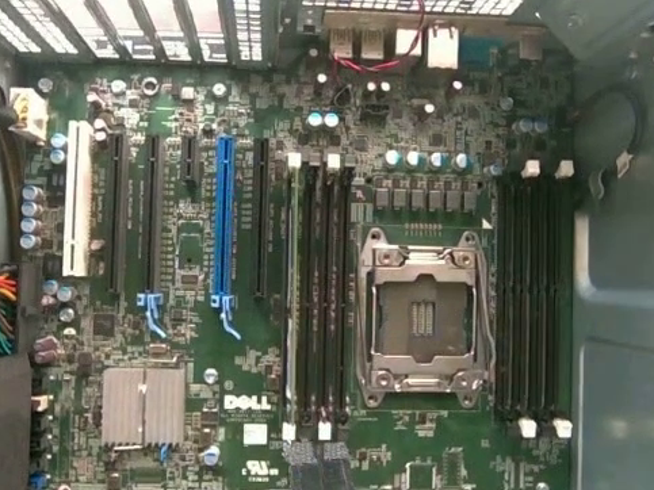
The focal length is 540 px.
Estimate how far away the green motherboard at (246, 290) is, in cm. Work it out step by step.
True span ~ 26.1 cm
Edges: (47, 293), (496, 288)
Apparent span = sqrt((496 - 47)**2 + (293 - 288)**2) = 449 px
Distance = focal length * true span / apparent span = 540 * 26.1 / 449 = 31.4 cm
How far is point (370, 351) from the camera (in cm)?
30.9
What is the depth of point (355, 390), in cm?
31.1
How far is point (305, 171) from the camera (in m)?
0.310
